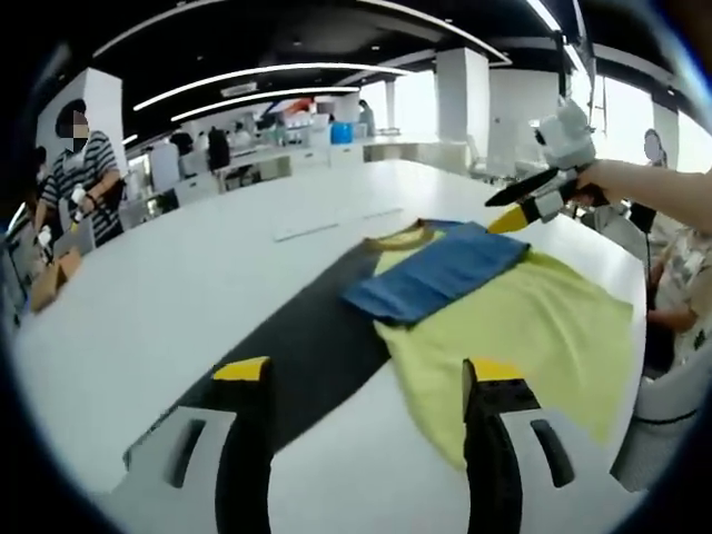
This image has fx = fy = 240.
Of the two, pixel (502,161) and pixel (285,198), which is closest to the camera? Pixel (285,198).
How far away from the viewer does pixel (217,188) sit? 183.0 cm.
I'm checking: pixel (213,315) further than 19 cm from the camera? Yes.
please estimate depth for pixel (426,107) 422.1 cm.
Measure the straight-line distance from pixel (427,456) to pixel (502,161). 395.2 cm.
From pixel (426,107), how far is pixel (362,322)? 542.9 cm.
